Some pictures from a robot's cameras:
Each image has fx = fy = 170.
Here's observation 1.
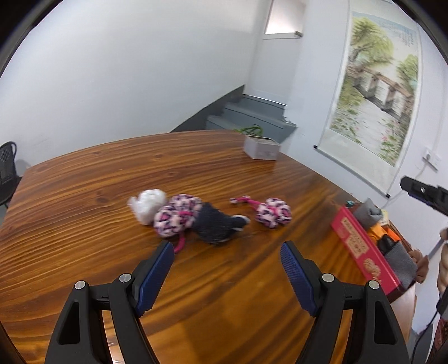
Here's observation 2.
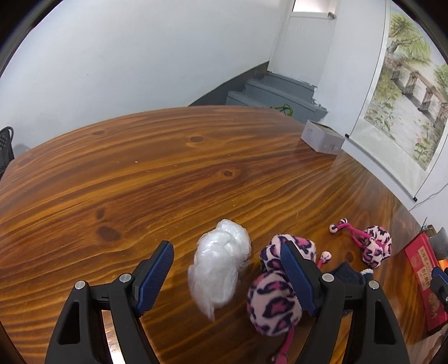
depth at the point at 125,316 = 1.8 inches
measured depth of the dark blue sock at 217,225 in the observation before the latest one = 9.0 inches
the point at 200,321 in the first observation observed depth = 6.1 inches
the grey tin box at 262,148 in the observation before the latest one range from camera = 21.4 inches
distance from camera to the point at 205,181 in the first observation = 15.4 inches
